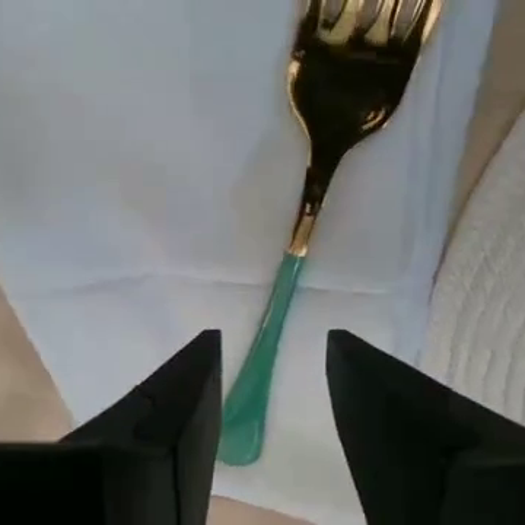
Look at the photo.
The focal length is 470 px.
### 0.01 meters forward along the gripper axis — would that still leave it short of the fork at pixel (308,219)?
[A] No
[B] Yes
B

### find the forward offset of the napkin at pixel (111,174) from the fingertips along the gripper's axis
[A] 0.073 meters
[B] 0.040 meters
B

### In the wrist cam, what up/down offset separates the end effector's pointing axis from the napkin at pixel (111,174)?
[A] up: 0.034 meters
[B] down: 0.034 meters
A

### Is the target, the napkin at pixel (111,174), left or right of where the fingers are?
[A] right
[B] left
B

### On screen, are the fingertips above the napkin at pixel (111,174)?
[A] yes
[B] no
B

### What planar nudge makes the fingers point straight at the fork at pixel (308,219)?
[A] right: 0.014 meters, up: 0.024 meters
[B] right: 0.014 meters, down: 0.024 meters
A

